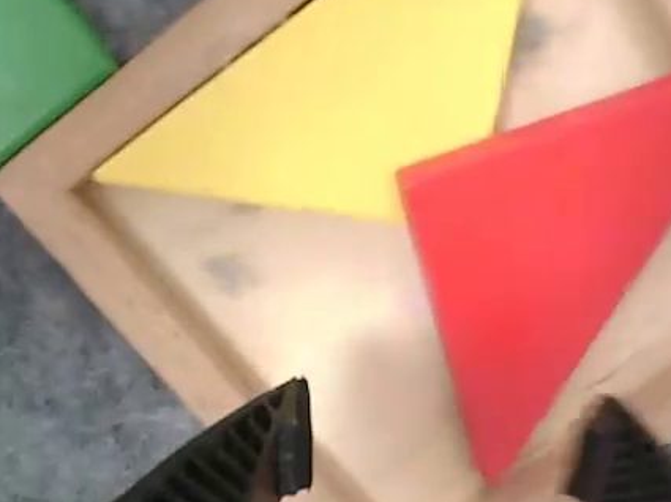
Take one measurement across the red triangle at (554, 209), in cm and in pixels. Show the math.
True size ≈ 4.2 cm
Opposite edges: (462, 147), (641, 269)
Apparent size = √((641 − 462)² + (269 − 147)²) = 217 px
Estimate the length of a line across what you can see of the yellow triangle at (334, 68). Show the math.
True size ≈ 3.2 cm
Opposite edges: (292, 14), (407, 163)
Apparent size = √((407 − 292)² + (163 − 14)²) = 188 px
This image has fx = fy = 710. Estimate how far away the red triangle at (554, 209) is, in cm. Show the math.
Distance from the camera = focal length × true size ÷ apparent size = 710 × 4.2 ÷ 217 = 13.7 cm
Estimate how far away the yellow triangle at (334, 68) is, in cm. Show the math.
Distance from the camera = focal length × true size ÷ apparent size = 710 × 3.2 ÷ 188 = 12.1 cm
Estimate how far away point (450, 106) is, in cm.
12.8
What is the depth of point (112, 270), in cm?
13.0
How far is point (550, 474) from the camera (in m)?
0.150
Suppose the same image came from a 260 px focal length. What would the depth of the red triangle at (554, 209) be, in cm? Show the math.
Distance from the camera = focal length × true size ÷ apparent size = 260 × 4.2 ÷ 217 = 5.0 cm
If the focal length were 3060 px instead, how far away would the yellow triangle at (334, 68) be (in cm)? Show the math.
Distance from the camera = focal length × true size ÷ apparent size = 3060 × 3.2 ÷ 188 = 52.1 cm
